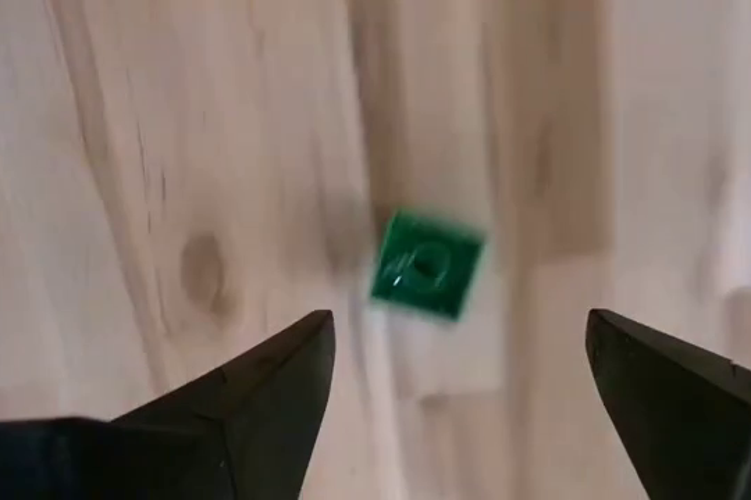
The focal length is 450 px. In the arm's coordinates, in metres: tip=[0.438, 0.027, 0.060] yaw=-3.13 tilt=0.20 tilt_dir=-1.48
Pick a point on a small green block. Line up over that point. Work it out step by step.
Small green block: at (426, 263)
Going straight down, the gripper lands at: (457, 288)
Error right in the image ≈ -0.010 m
Error up in the image ≈ 0.009 m
Image right, in the arm's axes = (cos(yaw), sin(yaw)) = (cos(-3.13), sin(-3.13)) = (-1.000, -0.012)
Image up, in the arm's axes = (-sin(yaw), cos(yaw)) = (0.012, -1.000)
Move = error right × image right + error up × image up = -0.010 × (-1.000, -0.012) + 0.009 × (0.012, -1.000) = (0.010, -0.009) m
New position = tip + move = (0.438, 0.027) + (0.010, -0.009) = (0.448, 0.018) m
Length of the move = √(0.010² + (-0.009)²) = 0.013 m
Lined up before the move (within 0.02 m)? 0.013 < 0.02, so yes
